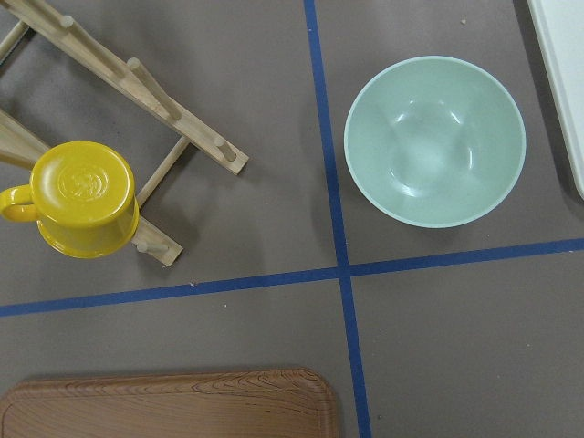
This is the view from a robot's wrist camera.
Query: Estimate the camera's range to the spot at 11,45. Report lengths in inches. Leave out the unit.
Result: 16.6
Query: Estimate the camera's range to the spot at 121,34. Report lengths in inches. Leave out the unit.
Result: 16.5
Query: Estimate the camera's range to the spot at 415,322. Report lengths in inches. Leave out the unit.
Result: 14.2
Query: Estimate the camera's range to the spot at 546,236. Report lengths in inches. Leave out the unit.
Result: 14.1
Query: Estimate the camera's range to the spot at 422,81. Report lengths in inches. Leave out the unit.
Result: 13.4
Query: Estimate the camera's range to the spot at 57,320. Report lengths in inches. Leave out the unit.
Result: 15.4
